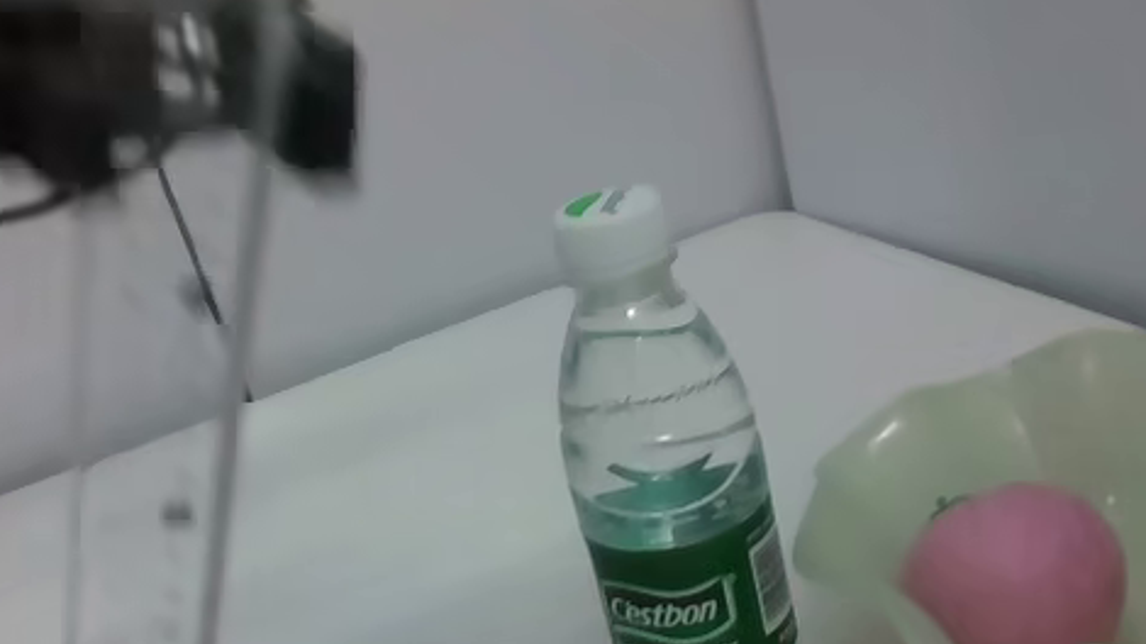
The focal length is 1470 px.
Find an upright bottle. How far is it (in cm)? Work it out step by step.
Location: (679, 484)
Endpoints: (571, 498), (762, 450)
Apparent size = √((762 - 571)² + (498 - 450)²) = 197 px
Actual size ≈ 5.9 cm
Depth = focal length · actual size / apparent size = 1470 · 5.9 / 197 = 44.0 cm
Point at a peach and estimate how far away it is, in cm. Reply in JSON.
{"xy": [1010, 576], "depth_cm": 43.4}
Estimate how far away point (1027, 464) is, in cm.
53.6
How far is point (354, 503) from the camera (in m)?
0.710
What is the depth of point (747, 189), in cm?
94.8
